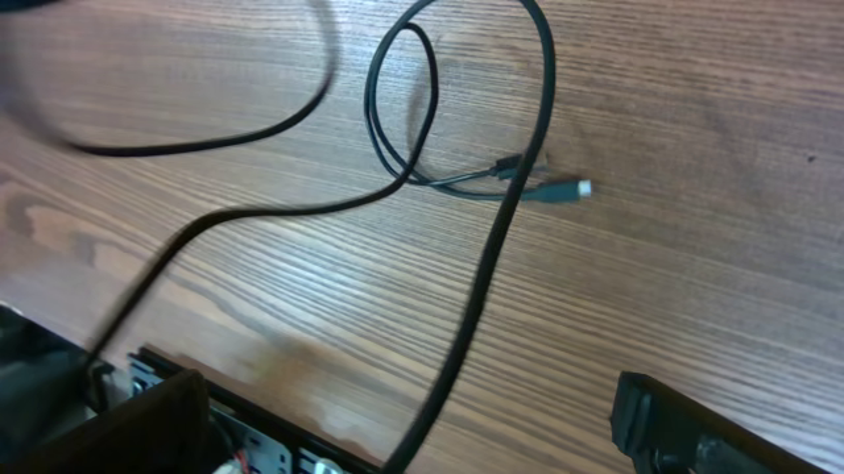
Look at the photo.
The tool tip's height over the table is 18.9 cm.
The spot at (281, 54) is 0.0 cm above the table.
